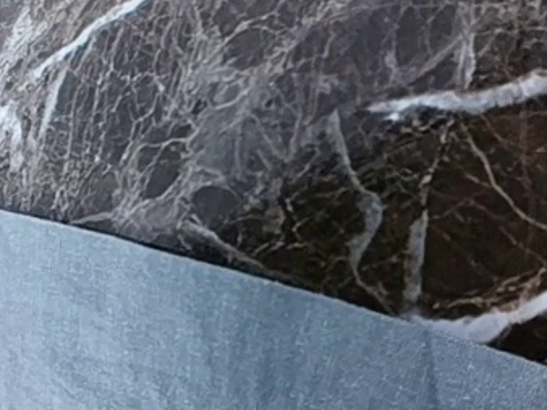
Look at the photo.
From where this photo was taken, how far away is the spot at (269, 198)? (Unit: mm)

118

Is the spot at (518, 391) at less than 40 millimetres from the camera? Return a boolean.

False

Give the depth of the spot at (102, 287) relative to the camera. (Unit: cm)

13.7

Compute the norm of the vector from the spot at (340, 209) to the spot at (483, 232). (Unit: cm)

2.9

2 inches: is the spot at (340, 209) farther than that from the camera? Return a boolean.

True

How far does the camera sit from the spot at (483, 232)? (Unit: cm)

9.8

